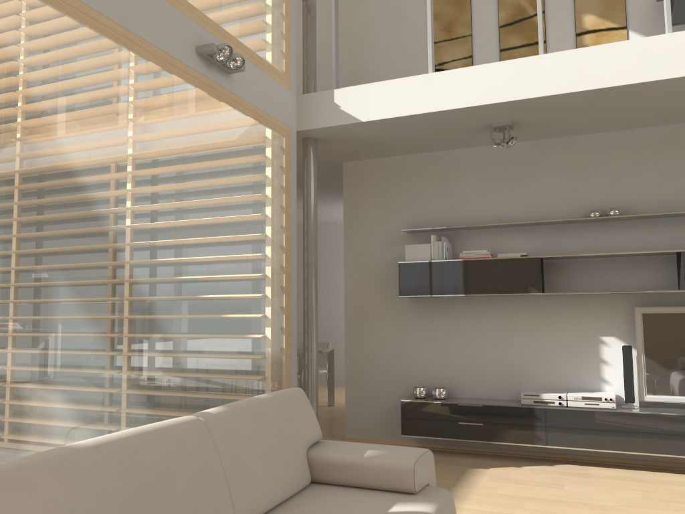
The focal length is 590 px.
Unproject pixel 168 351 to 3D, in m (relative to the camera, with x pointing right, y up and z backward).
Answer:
(-0.96, -0.52, -3.28)

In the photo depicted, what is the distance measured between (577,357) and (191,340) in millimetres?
3189

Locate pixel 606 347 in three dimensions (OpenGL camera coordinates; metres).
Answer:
(2.15, -0.73, -4.83)

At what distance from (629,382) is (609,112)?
2.08 m

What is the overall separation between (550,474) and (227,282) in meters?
2.79

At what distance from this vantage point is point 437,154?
5513mm

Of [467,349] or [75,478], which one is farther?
[467,349]

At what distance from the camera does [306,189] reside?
4990 millimetres

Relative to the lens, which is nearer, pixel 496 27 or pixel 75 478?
pixel 75 478

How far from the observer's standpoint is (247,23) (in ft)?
13.8

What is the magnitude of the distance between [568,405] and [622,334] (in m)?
0.74

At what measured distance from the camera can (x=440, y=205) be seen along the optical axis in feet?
17.9

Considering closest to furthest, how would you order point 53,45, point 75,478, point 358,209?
1. point 75,478
2. point 53,45
3. point 358,209

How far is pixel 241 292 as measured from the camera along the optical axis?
3.99 metres

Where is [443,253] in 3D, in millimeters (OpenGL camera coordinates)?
(881, 32, -5159)

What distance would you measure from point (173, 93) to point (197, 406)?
1828 mm

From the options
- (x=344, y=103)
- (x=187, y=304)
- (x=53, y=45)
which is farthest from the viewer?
(x=344, y=103)

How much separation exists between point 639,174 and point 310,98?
2.75m

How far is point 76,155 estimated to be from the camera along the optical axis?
9.02 ft

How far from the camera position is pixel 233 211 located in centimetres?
395

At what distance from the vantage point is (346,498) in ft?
8.36

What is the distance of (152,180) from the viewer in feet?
10.6
